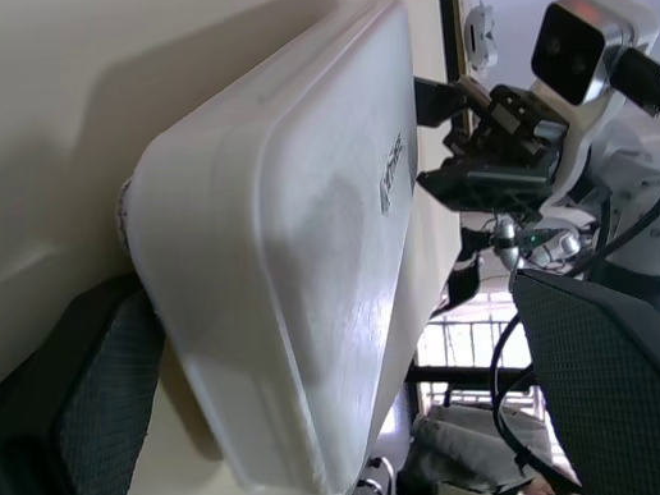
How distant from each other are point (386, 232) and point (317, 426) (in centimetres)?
8.0

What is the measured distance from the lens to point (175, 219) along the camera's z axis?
72mm

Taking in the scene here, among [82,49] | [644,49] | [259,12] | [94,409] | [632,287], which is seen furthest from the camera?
[632,287]

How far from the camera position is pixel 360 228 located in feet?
0.40

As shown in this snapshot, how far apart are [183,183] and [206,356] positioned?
0.03 metres

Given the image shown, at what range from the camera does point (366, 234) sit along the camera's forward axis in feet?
0.42

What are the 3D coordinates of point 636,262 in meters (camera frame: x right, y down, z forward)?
(0.200, 0.010, 0.336)

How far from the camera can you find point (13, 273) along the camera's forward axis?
77mm

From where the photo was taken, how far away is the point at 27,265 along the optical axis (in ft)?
0.26

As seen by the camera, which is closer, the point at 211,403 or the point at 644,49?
the point at 211,403

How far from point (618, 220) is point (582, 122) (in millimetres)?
87

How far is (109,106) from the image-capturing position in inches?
3.67

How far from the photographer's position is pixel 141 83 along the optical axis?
0.331 ft

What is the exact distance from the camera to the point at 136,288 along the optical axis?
0.260 feet

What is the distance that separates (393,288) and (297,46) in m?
0.08

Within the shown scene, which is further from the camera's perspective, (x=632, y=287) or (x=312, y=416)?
(x=632, y=287)

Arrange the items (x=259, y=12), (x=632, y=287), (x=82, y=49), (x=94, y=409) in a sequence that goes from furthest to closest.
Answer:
1. (x=632, y=287)
2. (x=259, y=12)
3. (x=82, y=49)
4. (x=94, y=409)

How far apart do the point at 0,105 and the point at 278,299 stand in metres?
0.05

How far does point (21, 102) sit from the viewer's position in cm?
7.8

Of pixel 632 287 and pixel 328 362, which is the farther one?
pixel 632 287

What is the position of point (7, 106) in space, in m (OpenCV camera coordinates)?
(-0.051, -0.022, 0.076)

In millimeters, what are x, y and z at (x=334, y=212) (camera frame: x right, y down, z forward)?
(1, -7, 99)

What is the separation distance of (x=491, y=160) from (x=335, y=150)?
190mm
